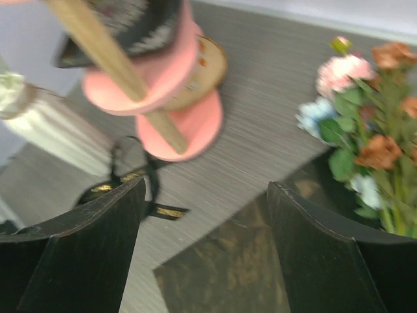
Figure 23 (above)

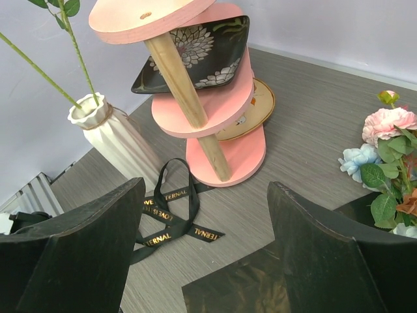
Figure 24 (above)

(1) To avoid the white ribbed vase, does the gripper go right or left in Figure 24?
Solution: right
